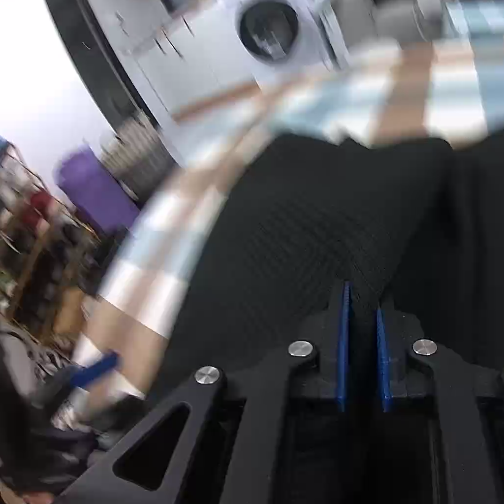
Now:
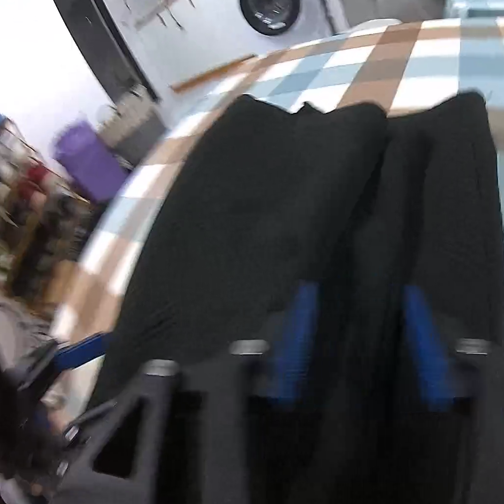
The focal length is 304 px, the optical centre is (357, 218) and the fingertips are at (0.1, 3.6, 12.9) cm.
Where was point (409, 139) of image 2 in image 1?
[466, 170]
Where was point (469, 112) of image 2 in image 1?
out of view
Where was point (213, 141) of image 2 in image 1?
[254, 173]
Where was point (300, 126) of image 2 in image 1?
[350, 159]
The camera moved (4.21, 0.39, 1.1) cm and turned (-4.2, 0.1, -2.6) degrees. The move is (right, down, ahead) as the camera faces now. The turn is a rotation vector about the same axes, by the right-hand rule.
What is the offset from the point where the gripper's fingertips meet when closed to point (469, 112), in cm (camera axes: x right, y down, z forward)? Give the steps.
In image 1: out of view, so can't triangulate
Depth ≈ 21.9 cm
Right of the camera ≈ 8.8 cm
Down from the camera ≈ -8.4 cm
From the fingertips = (right, down, depth) − fingertips = (8.8, -8.4, 21.9) − (0.1, 3.6, 12.9) = (8.7, -12.0, 9.0) cm
Between the fingers? no
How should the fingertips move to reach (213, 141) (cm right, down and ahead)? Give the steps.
In image 1: (254, 173)
Lens distortion: too large to triangulate
Depth ≈ 24.0 cm
Right of the camera ≈ -12.7 cm
Down from the camera ≈ -6.7 cm
From the fingertips = (right, down, depth) − fingertips = (-12.7, -6.7, 24.0) − (0.1, 3.6, 12.9) = (-12.8, -10.3, 11.1) cm
Between the fingers? no
